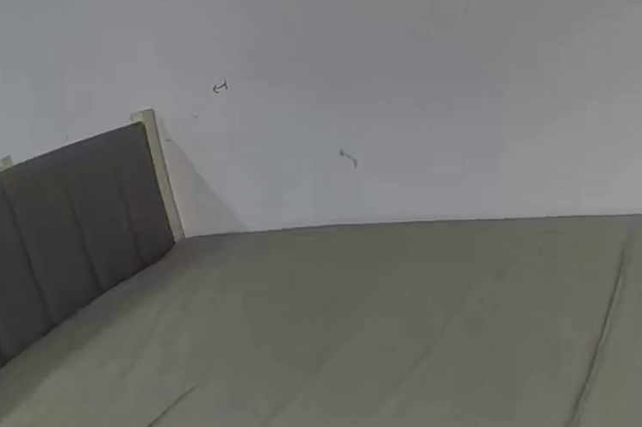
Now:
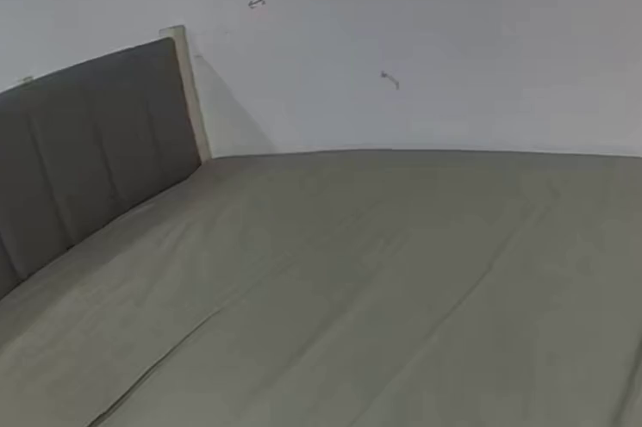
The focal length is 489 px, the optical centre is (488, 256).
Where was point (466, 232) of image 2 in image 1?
[421, 301]
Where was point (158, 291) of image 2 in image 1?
[140, 367]
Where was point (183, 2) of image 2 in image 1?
[153, 85]
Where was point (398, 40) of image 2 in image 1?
[355, 118]
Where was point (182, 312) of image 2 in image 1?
[162, 386]
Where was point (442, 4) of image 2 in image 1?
[393, 83]
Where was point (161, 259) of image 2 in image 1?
[141, 336]
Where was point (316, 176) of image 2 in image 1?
[284, 252]
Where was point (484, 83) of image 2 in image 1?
[437, 156]
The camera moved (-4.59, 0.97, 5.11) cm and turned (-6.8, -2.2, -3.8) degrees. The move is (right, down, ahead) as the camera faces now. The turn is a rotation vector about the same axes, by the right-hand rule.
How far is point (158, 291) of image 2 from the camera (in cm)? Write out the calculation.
In image 1: (140, 367)
Lens distortion: too large to triangulate
Depth ≈ 61.2 cm
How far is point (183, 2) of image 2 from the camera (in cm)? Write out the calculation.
In image 1: (153, 85)
Lens distortion: too large to triangulate
Depth ≈ 101.8 cm
